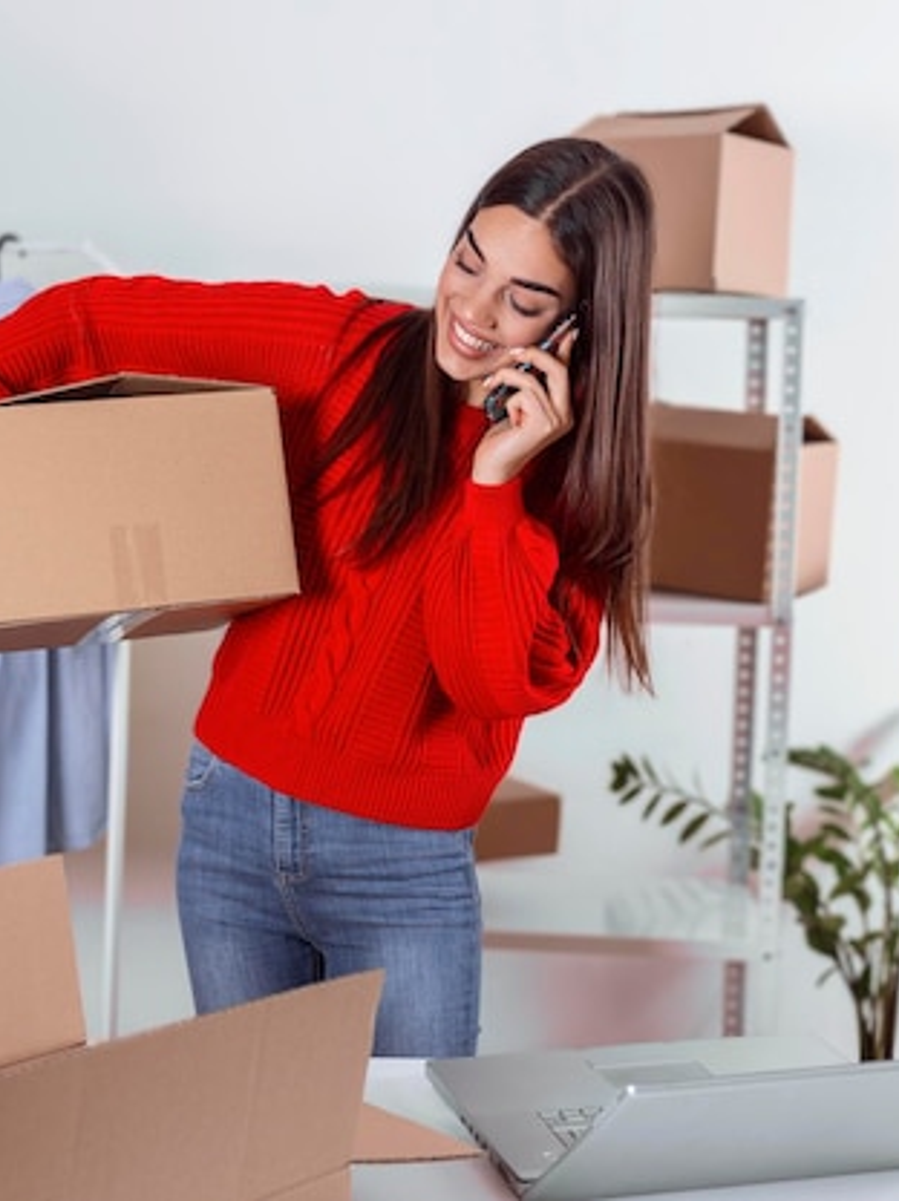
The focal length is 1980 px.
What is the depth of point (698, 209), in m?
2.488
